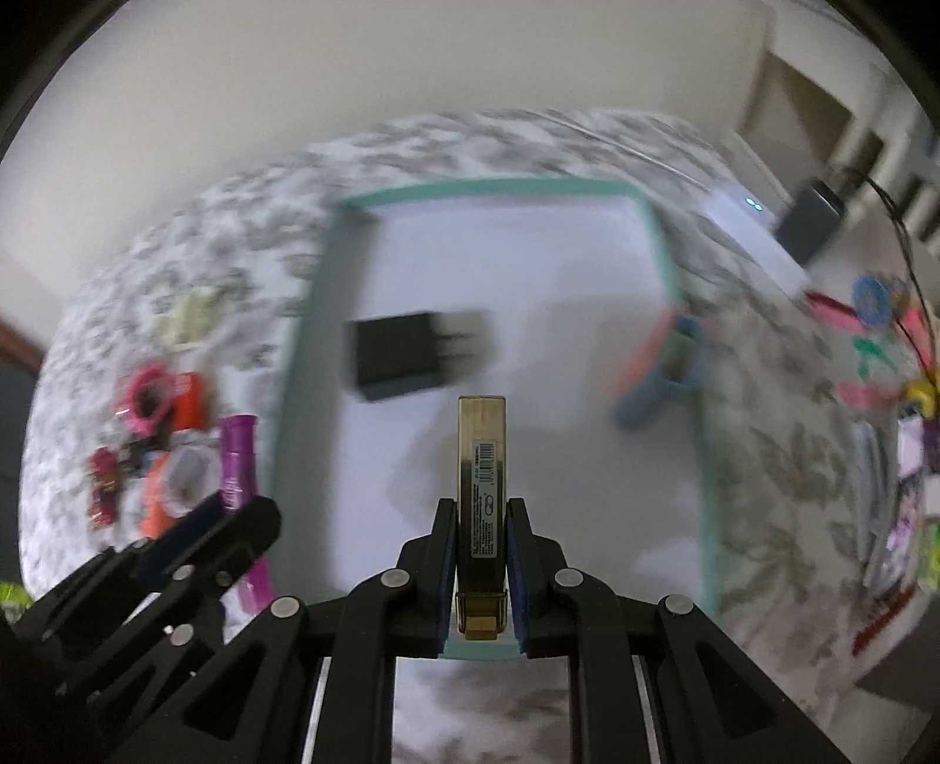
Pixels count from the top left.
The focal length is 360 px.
What gripper opening do I need for the gold rectangular box? (Unit: millimetres)

14 millimeters.

What distance separates the gold rectangular box from the camera?
A: 247 millimeters
B: 25 millimeters
C: 115 millimeters
D: 53 millimeters

C

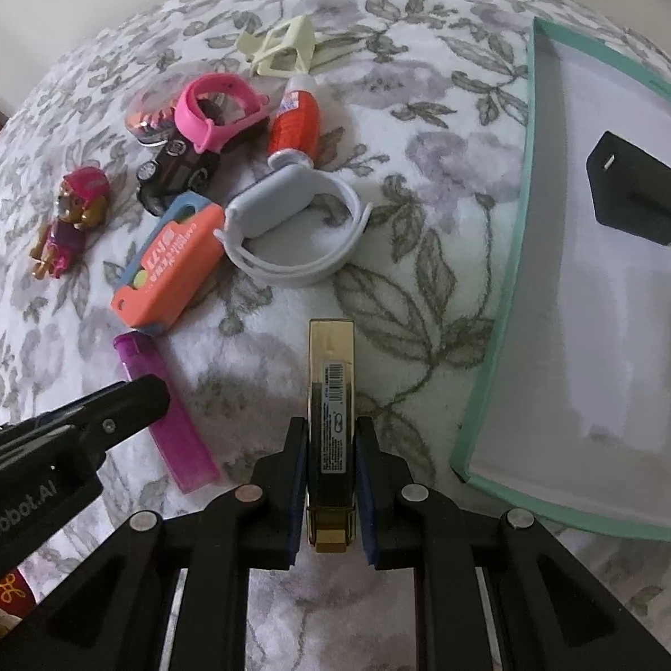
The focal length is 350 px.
What gripper opening do I need for the lighter at (331, 339)? (Unit: millimetres)

14 millimeters.

What distance separates the lighter at (331, 339) from the camera?
A: 218 millimeters
B: 115 millimeters

B

